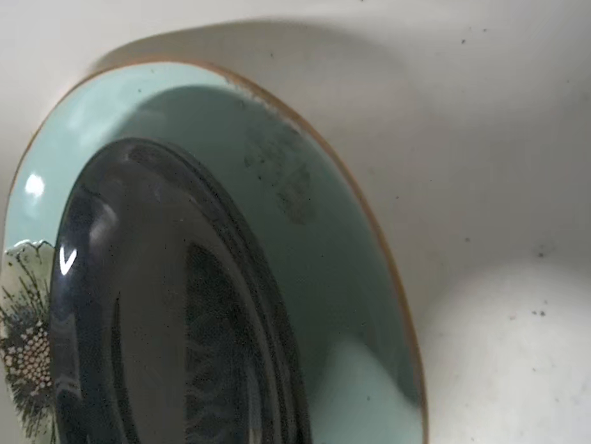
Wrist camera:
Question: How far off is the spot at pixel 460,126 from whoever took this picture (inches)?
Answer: Estimated at 4.9 in.

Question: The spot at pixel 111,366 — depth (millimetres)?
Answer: 162 mm from the camera.

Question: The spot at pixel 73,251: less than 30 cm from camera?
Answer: yes

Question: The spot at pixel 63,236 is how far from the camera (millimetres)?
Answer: It's 174 mm away.

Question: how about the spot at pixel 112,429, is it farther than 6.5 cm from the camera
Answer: yes

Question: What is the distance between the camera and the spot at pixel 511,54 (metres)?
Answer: Roughly 0.116 m.

